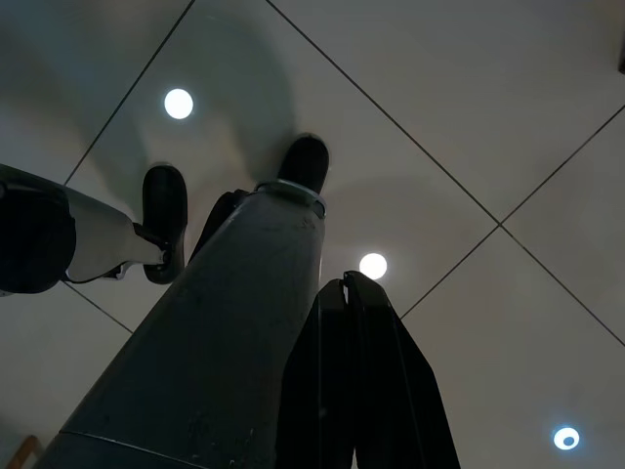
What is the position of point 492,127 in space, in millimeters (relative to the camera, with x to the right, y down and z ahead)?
(261, -146, 571)

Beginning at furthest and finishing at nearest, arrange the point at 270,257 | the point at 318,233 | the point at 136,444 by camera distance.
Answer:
the point at 318,233 → the point at 270,257 → the point at 136,444

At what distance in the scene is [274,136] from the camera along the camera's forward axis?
584 mm

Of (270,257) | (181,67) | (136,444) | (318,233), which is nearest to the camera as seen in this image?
(136,444)

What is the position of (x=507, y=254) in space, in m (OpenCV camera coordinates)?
(0.315, 0.042, 0.637)

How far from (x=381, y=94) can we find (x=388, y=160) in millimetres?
95

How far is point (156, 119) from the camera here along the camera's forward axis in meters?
0.590

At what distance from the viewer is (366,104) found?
573mm

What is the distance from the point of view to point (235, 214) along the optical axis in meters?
0.203

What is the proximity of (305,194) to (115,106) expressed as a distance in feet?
1.495

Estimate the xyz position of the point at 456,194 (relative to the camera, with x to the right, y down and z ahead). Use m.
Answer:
(0.221, -0.051, 0.607)

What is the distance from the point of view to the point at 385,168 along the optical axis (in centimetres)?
59.5

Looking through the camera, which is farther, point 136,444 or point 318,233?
point 318,233

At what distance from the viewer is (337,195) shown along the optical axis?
23.75 inches

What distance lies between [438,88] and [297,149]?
0.217 meters

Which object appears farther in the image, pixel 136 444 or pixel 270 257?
pixel 270 257

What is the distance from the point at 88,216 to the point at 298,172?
11.10 inches

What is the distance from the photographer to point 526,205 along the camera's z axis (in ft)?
2.001

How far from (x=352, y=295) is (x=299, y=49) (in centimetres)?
53.9

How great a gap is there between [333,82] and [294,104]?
0.208 feet

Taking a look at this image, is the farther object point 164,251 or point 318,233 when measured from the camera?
point 164,251

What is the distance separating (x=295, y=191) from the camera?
0.271m

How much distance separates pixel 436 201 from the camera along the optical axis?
61.0 cm
